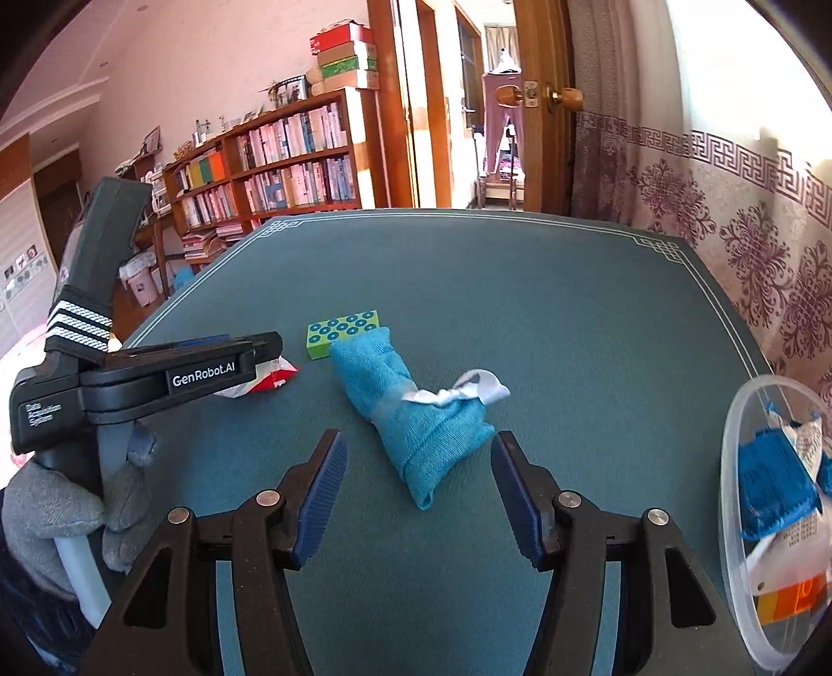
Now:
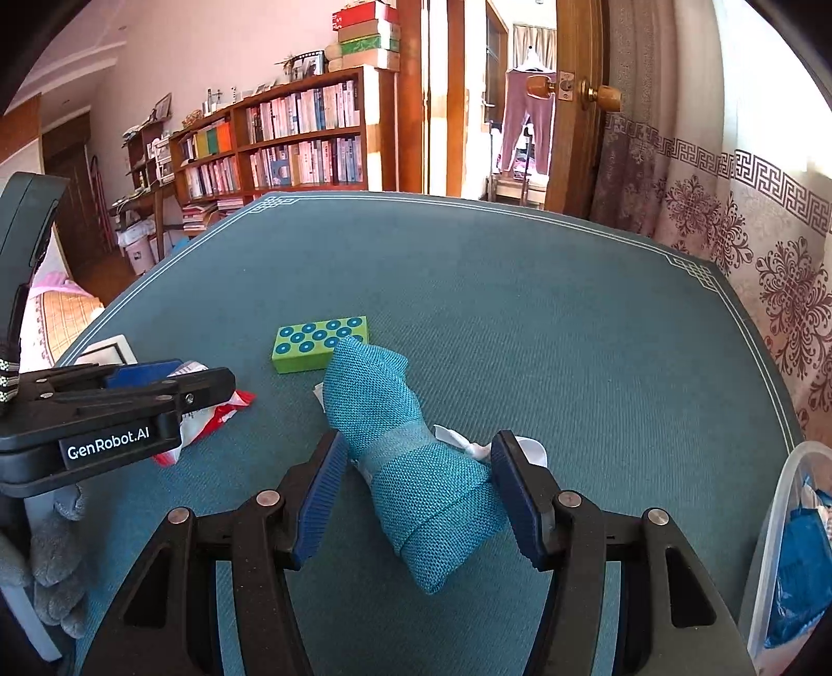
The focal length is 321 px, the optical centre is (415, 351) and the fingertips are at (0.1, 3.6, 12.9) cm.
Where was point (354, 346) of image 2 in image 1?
[369, 333]
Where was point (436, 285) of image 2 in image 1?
[429, 284]
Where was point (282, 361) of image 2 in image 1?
[315, 348]
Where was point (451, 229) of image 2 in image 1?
[440, 235]
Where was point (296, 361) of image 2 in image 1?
[326, 347]
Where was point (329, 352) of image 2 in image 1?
[351, 339]
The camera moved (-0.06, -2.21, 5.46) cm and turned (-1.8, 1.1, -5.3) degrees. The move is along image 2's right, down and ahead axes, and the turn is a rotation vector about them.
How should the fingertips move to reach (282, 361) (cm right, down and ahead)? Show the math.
In image 1: (315, 348)
Lens distortion: small
Without the rotation = (315, 348) rotated by (1.8, -1.1, 5.3) degrees = (309, 328)
Parallax in y = 328 - 361 = -33 px
Pixels from centre = 328 - 351 = -23 px
Depth = (focal length * move down - pixels from centre * move ahead) / parallax = (321 * (-2.21) - (-23) * 5.46) / (-33) = (-709.41 - (-125.58)) / (-33) = -583.83 / (-33) = 17.7 cm
Right of the camera ≈ -7.8 cm
Down from the camera ≈ 0.6 cm
From the fingertips = (right, down, depth) - fingertips = (-7.8, 0.6, 17.7) - (0.1, 3.6, 12.9) = (-7.9, -3.0, 4.8) cm
Would the fingertips close on that exact spot? no
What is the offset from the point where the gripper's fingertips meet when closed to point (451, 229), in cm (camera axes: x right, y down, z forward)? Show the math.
In image 1: (440, 235)
Lens distortion: small
Without the rotation = (440, 235) rotated by (1.8, -1.1, 5.3) degrees = (445, 226)
Parallax in x = 445 - 451 = -6 px, too small to triangulate
Depth by eye ≈ 33.4 cm
Right of the camera ≈ 3.9 cm
Down from the camera ≈ -13.5 cm
From the fingertips = (right, down, depth) - fingertips = (3.9, -13.5, 33.4) - (0.1, 3.6, 12.9) = (3.8, -17.1, 20.5) cm
Would the fingertips close on that exact spot? no
